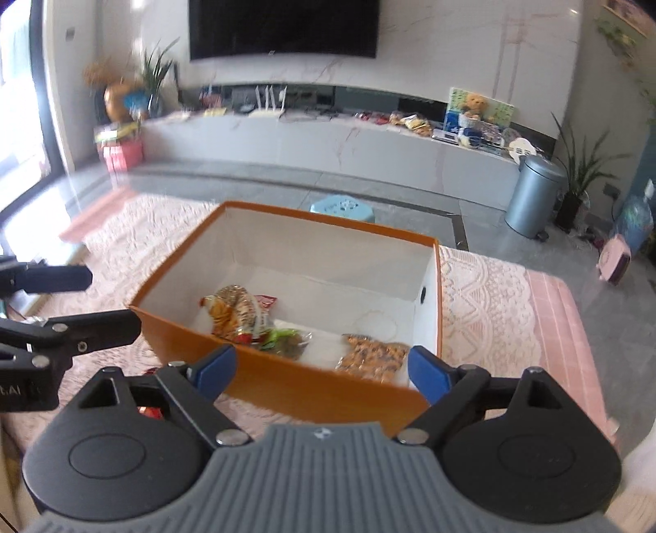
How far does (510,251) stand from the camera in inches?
49.39

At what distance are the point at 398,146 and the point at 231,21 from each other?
4.135 feet

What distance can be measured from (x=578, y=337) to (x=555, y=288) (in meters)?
0.117

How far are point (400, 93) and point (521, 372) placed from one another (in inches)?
66.19

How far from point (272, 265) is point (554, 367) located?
18.03 inches

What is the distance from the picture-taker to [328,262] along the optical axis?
423mm

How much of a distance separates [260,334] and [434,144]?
1.474m

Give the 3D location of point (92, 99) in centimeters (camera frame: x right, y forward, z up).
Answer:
(-197.6, 169.6, 150.7)

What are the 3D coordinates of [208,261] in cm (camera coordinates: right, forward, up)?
(-15.9, 39.6, 2.1)

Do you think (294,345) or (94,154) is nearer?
(294,345)

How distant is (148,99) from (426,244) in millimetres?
2280

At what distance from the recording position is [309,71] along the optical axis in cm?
151.3

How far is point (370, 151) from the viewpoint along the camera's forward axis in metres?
1.546

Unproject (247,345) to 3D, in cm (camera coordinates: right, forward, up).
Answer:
(-8.1, 30.6, -7.1)

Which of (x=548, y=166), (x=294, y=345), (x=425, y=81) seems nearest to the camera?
(x=294, y=345)

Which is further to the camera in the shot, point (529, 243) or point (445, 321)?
point (529, 243)

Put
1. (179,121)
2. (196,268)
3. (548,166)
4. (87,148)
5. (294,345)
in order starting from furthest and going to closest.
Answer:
(87,148) > (179,121) > (548,166) > (196,268) > (294,345)

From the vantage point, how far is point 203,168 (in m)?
1.735

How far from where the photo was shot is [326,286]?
0.444 meters

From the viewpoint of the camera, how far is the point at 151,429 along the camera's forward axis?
5.4 cm

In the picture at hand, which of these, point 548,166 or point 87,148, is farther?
point 87,148

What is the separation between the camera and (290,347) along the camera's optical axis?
0.319m

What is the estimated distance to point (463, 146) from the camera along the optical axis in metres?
1.389
